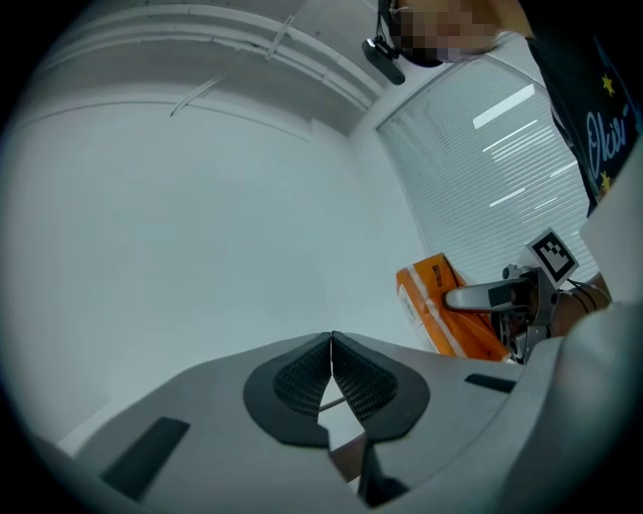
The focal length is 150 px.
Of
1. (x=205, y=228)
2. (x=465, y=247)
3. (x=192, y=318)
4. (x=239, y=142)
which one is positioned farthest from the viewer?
(x=239, y=142)

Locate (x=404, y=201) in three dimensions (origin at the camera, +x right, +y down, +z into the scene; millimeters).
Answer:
(526, -373, 899)

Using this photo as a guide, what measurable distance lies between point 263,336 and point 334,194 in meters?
0.94

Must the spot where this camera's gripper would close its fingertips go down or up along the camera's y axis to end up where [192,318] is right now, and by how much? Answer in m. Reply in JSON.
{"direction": "down", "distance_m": 0.152}

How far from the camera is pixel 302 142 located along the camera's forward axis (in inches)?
41.49

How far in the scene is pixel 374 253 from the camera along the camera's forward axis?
1033mm

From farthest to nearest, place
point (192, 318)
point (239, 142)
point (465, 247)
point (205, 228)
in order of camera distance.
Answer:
point (239, 142) > point (465, 247) > point (205, 228) > point (192, 318)

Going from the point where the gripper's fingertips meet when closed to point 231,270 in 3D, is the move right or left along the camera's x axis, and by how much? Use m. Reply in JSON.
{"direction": "left", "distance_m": 0.358}

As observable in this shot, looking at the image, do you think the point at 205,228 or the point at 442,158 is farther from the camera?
the point at 442,158

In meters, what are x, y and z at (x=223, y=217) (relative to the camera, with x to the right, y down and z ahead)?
(-0.425, -0.170, 0.559)

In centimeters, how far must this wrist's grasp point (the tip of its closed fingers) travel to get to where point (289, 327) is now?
53.2

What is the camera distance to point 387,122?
967 millimetres

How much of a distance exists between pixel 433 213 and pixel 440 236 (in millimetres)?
143

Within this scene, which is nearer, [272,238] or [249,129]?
[272,238]

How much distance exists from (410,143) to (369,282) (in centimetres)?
101.8

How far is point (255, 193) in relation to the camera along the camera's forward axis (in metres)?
0.68

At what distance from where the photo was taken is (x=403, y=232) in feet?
2.97

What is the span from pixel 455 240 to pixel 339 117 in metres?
1.91

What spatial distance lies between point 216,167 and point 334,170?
0.86 metres

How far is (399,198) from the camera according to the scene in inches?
36.51

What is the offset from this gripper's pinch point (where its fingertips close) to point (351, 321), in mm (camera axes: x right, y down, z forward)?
(129, 277, 628)

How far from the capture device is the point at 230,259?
529 mm

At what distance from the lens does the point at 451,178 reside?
646mm

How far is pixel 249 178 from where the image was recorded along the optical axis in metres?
0.69

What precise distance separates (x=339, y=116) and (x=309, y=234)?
1.80 meters

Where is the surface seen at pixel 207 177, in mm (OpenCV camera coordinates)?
(-552, -381, 562)

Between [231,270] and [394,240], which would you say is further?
[394,240]
